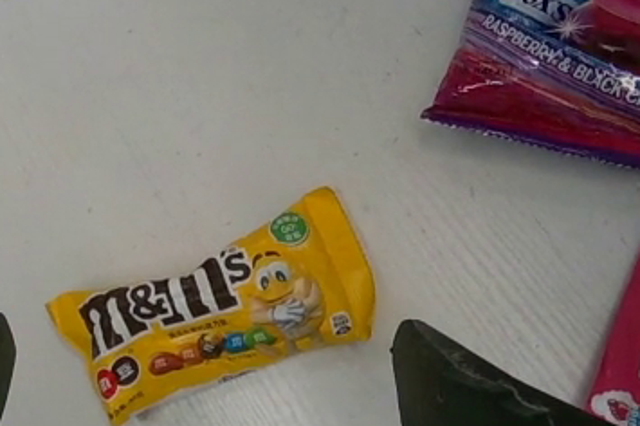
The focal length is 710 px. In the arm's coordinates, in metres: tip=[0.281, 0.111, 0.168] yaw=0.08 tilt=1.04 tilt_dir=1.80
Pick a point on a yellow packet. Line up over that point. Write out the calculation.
Yellow packet: pixel (289, 291)
Where the gripper would land: (300, 346)
Offset right in the image ≈ -0.003 m
Offset up in the image ≈ 0.021 m
Image right, in the arm's axes = (cos(yaw), sin(yaw)) = (cos(0.08), sin(0.08)) = (0.997, 0.080)
Image up, in the arm's axes = (-sin(yaw), cos(yaw)) = (-0.080, 0.997)
Move = offset right × image right + offset up × image up = -0.003 × (0.997, 0.080) + 0.021 × (-0.080, 0.997) = (-0.005, 0.021) m
New position = tip + move = (0.281, 0.111) + (-0.005, 0.021) = (0.276, 0.132) m
Length of the move = √((-0.005)² + 0.021²) = 0.022 m
Lined up to begin with (within 0.02 m)? 0.022 ≥ 0.02, so no
